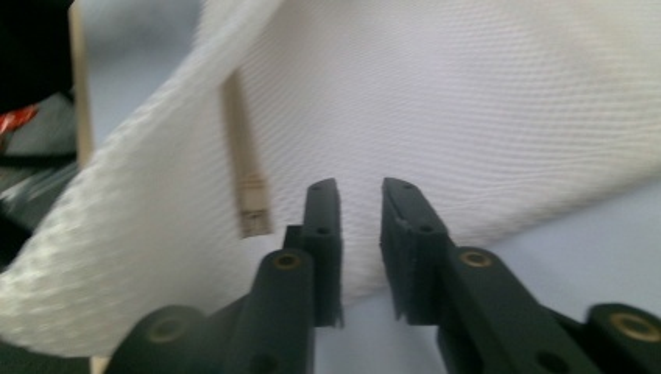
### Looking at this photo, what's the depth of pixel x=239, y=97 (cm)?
18.2 centimeters

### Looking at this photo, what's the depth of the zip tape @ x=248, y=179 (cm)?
14.7 centimeters

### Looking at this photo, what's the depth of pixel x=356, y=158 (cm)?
14.3 centimeters

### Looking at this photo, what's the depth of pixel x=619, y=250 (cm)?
12.0 centimeters

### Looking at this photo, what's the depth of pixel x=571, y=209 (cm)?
13.0 centimeters

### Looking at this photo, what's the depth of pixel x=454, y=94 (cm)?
17.0 centimeters

